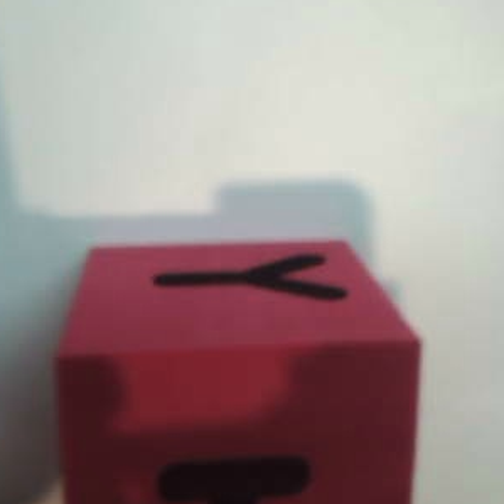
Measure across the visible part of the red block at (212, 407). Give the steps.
True size ≈ 4.9 cm
Edge pixels: (59, 407), (415, 407)
Apparent size = 415 - 59 = 356 px
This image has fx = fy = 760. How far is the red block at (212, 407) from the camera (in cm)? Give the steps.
Distance from the camera = focal length · true size / apparent size = 760 · 4.9 / 356 = 10.5 cm
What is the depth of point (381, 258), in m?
0.16
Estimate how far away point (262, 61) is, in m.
0.14
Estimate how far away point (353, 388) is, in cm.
10.7
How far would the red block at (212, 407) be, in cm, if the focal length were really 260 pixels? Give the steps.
Distance from the camera = focal length · true size / apparent size = 260 · 4.9 / 356 = 3.6 cm
